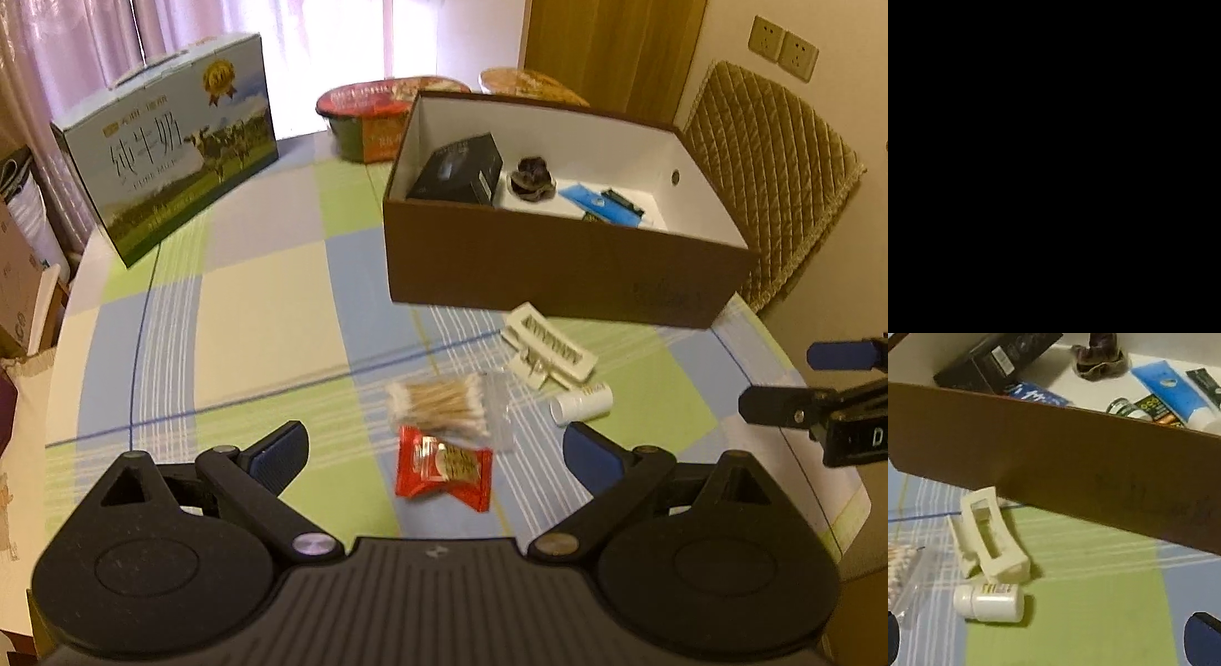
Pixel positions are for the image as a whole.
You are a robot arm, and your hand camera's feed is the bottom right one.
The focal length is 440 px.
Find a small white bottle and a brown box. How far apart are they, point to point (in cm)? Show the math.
Small white bottle: at (991, 602), depth ≈ 29.9 cm
Brown box: at (1073, 463), depth ≈ 30.8 cm
Gap in the image plane ≈ 11.2 cm
Depth gap = 30.8 - 29.9 = 0.9 cm
Straight-line distance = √(gap in the image plane² + depth gap²) = √(11.2² + 0.9²) = 11.2 cm
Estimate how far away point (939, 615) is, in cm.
32.6
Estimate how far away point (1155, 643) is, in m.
0.287
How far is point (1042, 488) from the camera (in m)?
0.348
